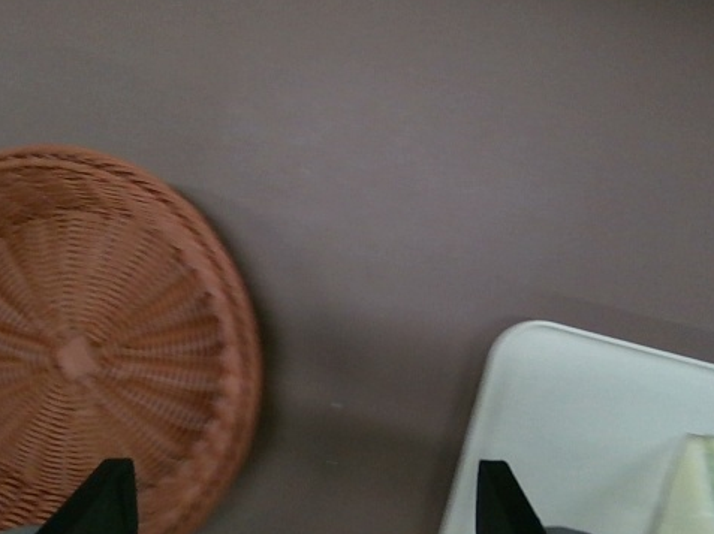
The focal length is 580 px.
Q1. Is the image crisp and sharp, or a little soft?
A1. A little soft and grainy.

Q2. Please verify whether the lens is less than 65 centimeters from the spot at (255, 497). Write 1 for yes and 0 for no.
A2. 1

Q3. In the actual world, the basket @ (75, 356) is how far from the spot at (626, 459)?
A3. 40.0 centimeters

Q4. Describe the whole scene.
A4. A round, reddish-brown wicker basket sits at the left on a plain grey-brown surface, and a white tray with rounded corners is at the lower right. Something pale is partly visible on the tray at the right edge. Two dark gripper fingers poke in from the bottom of the picture.

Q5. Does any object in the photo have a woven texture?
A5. Yes, one does.

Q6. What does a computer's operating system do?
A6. It manages the computer's hardware and lets other programs run on it.

